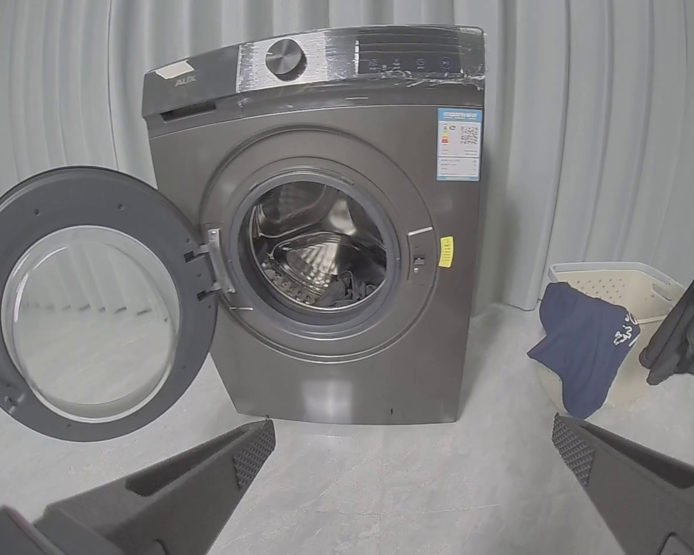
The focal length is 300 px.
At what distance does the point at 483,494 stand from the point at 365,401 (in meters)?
0.340

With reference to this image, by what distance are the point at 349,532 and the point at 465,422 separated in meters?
0.388

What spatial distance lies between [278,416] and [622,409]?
963mm

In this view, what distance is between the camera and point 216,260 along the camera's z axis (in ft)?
1.900

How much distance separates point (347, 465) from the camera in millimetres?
630

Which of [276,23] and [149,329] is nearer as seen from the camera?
[149,329]

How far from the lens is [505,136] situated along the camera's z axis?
84.5 centimetres

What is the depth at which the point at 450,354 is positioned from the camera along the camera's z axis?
1.885 ft

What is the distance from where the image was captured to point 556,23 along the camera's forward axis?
604mm

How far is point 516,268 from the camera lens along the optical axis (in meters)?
1.042

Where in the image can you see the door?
(83,300)

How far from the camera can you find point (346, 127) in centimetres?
42.4

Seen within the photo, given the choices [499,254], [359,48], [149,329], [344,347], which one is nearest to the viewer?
[359,48]

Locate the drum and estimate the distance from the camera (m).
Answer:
(324, 252), 0.872 m

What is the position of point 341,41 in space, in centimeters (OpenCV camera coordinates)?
(-2.2, -34.5, 36.8)

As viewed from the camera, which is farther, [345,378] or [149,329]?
[345,378]

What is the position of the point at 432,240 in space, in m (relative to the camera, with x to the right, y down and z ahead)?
(0.141, -0.063, 0.480)

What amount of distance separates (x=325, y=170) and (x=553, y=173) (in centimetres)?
82.5

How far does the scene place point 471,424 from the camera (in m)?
0.674
